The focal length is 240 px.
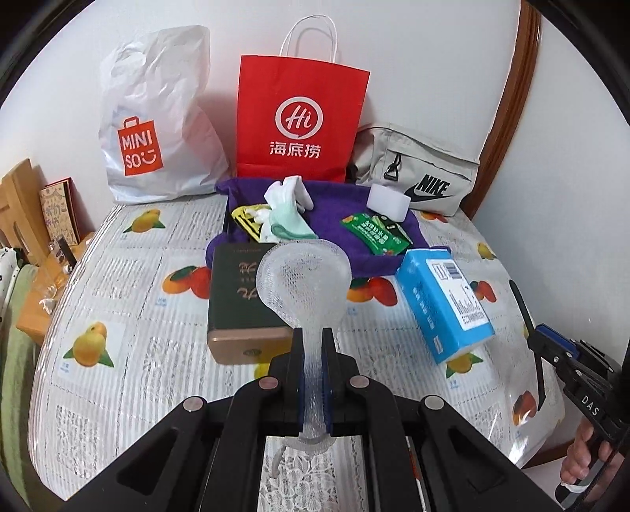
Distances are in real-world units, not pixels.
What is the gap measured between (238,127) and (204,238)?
219 mm

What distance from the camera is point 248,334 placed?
0.648 feet

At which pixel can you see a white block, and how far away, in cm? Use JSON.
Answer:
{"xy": [387, 203], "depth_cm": 41.7}

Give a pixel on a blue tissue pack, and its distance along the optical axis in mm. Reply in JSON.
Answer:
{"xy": [445, 304], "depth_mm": 265}

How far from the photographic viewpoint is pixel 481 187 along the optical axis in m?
0.618

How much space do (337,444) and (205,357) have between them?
16.4 cm

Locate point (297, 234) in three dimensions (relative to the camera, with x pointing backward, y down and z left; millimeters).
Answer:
(-322, -53, 18)

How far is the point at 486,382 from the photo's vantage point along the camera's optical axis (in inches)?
10.04

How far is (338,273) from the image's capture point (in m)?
0.149

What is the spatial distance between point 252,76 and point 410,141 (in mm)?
341

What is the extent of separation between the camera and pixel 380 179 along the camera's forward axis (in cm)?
47.7

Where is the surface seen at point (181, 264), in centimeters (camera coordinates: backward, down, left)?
(-30.6, -1.4, 18.2)

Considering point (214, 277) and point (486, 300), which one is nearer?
point (214, 277)

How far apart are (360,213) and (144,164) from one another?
398mm

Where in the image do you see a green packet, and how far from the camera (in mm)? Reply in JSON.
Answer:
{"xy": [374, 234], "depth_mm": 394}

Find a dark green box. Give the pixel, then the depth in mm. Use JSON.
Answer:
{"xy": [239, 299], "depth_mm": 218}

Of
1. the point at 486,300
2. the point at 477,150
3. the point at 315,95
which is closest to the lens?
the point at 315,95

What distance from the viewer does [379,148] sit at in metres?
0.448

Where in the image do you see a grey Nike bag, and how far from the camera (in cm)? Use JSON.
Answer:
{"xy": [417, 177], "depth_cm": 46.2}

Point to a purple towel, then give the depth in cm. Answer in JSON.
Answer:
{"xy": [338, 220], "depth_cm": 42.9}

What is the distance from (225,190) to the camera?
0.379 metres

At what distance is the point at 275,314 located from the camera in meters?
0.214

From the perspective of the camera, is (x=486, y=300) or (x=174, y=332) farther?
(x=486, y=300)
